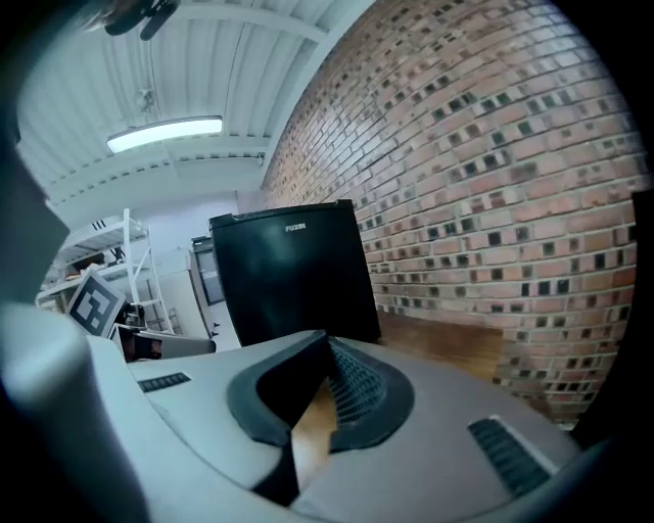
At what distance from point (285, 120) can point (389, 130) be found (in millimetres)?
1307

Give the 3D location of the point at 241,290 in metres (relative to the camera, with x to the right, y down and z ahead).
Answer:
(-0.192, 0.084, 0.332)

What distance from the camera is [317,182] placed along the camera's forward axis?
1098 millimetres

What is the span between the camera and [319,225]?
1.369 ft

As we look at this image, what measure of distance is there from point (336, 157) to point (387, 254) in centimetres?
66.5

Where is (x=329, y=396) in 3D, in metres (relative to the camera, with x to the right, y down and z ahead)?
(0.015, 0.348, 0.298)

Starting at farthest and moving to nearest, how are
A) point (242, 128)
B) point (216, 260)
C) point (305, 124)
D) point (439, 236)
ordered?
1. point (242, 128)
2. point (305, 124)
3. point (439, 236)
4. point (216, 260)

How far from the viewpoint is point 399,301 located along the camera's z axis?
2.384 feet

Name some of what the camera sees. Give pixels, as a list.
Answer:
- tube light [165, 133]

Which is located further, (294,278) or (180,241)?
(180,241)

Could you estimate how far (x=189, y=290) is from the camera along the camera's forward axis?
2.250 m

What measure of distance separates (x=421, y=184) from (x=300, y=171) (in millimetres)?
1046

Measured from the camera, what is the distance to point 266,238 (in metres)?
0.360

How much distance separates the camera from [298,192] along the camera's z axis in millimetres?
1365

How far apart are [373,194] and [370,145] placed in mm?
253

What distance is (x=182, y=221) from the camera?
3.502m

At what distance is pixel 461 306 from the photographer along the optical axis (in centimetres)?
46.9

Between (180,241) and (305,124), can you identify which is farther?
(180,241)
